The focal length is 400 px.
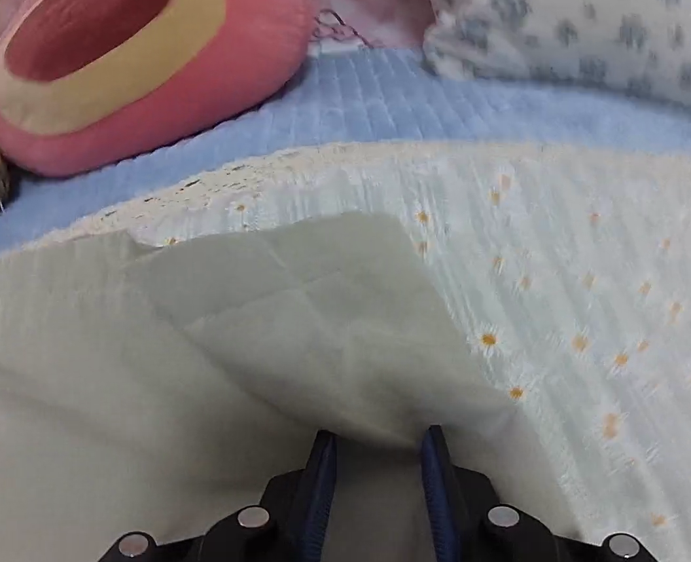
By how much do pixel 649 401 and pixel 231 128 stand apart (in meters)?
0.299

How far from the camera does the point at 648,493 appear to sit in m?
0.084

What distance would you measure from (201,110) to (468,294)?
24.0 cm

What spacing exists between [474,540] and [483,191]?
16.5cm

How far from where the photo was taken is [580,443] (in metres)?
0.103

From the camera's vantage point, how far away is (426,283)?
158 millimetres

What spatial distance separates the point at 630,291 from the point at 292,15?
0.305 meters

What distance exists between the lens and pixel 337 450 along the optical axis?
0.116 m

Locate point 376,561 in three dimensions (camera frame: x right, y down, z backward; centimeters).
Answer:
(0.7, 7.7, -9.2)

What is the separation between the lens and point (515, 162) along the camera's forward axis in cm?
20.7

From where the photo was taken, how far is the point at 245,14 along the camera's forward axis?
0.248m

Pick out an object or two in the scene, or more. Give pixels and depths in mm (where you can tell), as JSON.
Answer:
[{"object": "garment", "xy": [339, 327]}, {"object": "pink round plush cushion", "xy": [141, 33], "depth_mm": 220}]

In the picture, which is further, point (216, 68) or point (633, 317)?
point (216, 68)

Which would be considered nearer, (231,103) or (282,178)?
(282,178)

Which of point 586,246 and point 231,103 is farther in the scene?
point 231,103

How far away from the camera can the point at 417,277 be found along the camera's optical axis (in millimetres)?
161

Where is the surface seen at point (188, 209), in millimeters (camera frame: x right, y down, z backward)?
(-88, -42, -213)

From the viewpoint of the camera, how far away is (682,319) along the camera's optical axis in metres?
0.128
